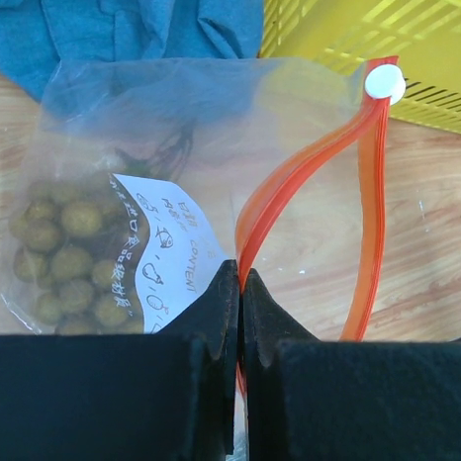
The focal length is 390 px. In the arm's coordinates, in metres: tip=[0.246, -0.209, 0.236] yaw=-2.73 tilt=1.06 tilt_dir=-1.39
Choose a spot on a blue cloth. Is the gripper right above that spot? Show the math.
Blue cloth: at (20, 28)
Going straight down, the gripper lands at: (151, 277)
Offset right in the picture ≈ -0.119 m
Offset up in the picture ≈ 0.189 m
Picture right, in the arm's axes = (cos(yaw), sin(yaw)) = (cos(-2.73), sin(-2.73)) = (-0.916, -0.400)
Picture up, in the arm's axes = (-sin(yaw), cos(yaw)) = (0.400, -0.916)
Move = offset right * picture right + offset up * picture up = -0.119 * (-0.916, -0.400) + 0.189 * (0.400, -0.916) = (0.185, -0.126) m
New position = tip + move = (0.246, -0.209) + (0.185, -0.126) = (0.431, -0.335) m
Distance to move = sqrt(0.185^2 + (-0.126)^2) = 0.224 m
Lined up (within 0.02 m)? 0.224 >= 0.02, so no
